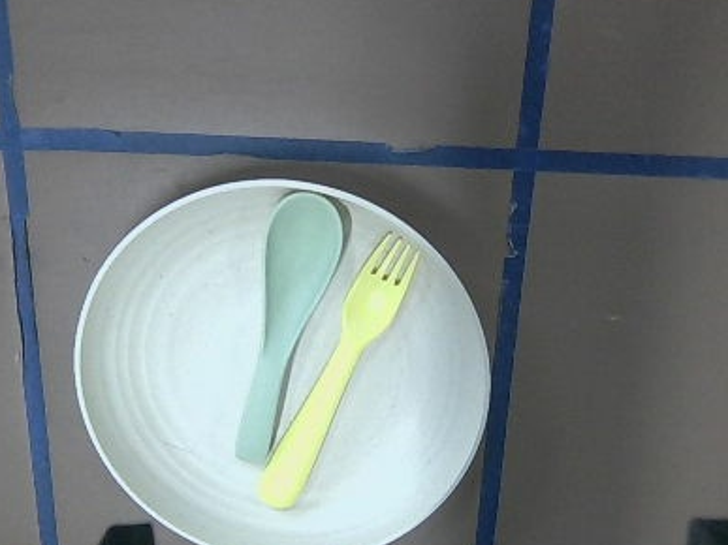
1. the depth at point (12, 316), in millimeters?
439mm
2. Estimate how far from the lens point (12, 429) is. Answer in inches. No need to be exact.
18in
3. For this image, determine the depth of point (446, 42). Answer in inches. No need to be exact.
15in
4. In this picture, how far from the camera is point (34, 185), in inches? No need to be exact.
17in
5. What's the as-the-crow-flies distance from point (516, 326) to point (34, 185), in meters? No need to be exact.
0.24m
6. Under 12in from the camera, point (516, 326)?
no
